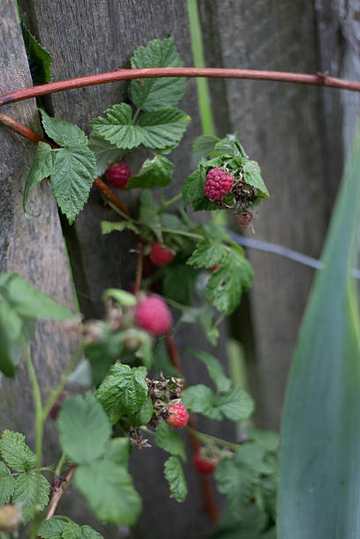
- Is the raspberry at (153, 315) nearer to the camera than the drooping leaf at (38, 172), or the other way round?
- The raspberry.
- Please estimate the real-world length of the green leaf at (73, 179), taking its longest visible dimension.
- 2 in.
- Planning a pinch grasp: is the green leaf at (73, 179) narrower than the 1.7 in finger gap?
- Yes.
